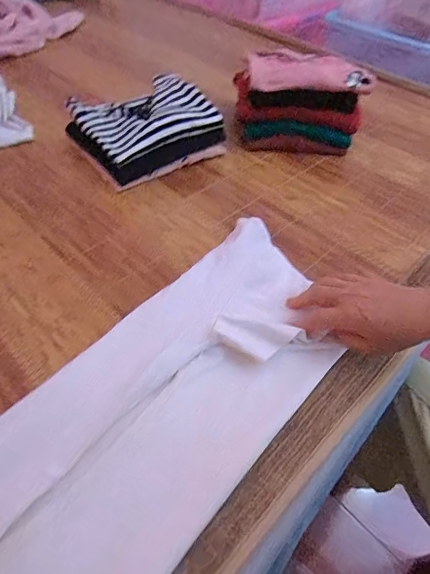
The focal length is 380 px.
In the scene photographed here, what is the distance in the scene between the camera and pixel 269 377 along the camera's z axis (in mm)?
372

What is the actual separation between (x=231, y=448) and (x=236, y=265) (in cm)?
21.5

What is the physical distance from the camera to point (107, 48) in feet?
3.246

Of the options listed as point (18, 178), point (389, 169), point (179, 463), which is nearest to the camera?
point (179, 463)

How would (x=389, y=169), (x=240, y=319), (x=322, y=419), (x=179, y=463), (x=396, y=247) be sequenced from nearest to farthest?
1. (x=179, y=463)
2. (x=322, y=419)
3. (x=240, y=319)
4. (x=396, y=247)
5. (x=389, y=169)

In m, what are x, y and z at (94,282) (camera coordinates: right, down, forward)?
(-0.149, -0.006, 0.464)

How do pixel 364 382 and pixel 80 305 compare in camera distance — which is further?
pixel 80 305

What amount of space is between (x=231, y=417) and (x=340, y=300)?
0.528 ft

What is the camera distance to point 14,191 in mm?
574

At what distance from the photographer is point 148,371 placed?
378 millimetres

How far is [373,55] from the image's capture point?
4.444 feet

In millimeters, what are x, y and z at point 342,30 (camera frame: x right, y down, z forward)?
(456, -918, 1343)

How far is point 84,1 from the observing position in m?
1.307

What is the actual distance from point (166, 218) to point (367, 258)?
0.291 meters

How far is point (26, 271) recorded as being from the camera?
471mm

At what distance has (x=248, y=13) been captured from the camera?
146.0 centimetres

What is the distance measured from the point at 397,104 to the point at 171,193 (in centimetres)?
60.9

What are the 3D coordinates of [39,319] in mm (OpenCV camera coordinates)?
(-199, 37, 426)

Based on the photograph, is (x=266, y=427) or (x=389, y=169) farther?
(x=389, y=169)

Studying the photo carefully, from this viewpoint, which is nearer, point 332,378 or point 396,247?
point 332,378

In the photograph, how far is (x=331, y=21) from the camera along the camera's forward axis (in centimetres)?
135.5

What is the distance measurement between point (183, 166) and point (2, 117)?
0.337 meters

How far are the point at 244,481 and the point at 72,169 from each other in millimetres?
521
